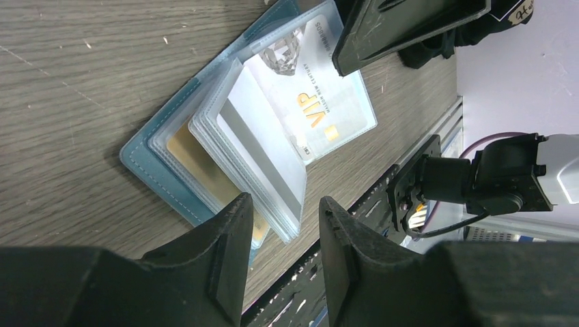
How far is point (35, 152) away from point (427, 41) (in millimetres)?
390

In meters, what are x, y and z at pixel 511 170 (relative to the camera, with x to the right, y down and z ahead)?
(0.247, 0.006, 0.324)

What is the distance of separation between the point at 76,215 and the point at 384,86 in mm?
311

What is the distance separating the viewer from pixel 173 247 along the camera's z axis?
79mm

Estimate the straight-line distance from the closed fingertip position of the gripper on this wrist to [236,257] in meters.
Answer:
0.05

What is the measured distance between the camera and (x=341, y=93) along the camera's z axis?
18.8 centimetres

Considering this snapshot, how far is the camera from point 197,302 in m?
0.06

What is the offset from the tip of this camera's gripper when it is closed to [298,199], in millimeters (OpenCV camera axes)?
(8, 3, 29)

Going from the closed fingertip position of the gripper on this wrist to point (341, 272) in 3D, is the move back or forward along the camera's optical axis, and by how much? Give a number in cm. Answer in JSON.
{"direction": "back", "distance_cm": 6.8}

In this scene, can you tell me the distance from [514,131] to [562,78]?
0.12 m

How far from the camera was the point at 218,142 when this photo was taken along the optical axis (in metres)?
0.13

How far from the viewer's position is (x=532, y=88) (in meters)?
0.55

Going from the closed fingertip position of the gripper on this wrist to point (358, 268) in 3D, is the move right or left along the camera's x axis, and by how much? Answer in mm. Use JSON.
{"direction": "right", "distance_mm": 17}

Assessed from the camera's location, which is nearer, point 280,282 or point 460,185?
point 280,282

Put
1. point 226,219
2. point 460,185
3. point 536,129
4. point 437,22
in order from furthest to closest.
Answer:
point 536,129 > point 460,185 > point 437,22 > point 226,219

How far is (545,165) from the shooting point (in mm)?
306

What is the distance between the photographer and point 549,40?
20.07 inches

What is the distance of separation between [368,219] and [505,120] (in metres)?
0.47

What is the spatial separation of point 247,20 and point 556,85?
0.62 meters

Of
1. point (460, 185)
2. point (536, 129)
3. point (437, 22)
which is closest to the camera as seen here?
point (437, 22)

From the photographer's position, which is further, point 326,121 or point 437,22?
point 326,121

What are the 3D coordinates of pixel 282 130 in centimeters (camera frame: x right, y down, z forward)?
(-0.4, -2.2, 18.4)

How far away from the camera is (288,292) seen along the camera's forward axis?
23.1cm

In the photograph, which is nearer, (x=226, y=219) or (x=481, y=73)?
(x=226, y=219)

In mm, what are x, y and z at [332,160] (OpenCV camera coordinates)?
(38, -4, 263)

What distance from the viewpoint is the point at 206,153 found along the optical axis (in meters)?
0.15

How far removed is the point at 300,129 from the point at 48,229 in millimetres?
136
